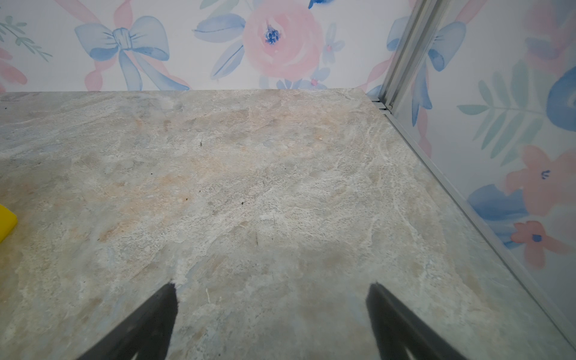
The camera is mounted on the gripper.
i need the depth for point (382, 281)
Answer in a sentence. -> In camera coordinates, point (382, 281) has a depth of 0.180 metres.
i need the depth for point (158, 135)
Answer in a sentence. -> In camera coordinates, point (158, 135) has a depth of 0.299 metres.
i need the depth for point (286, 191)
Answer in a sentence. -> In camera coordinates, point (286, 191) has a depth of 0.241 metres.
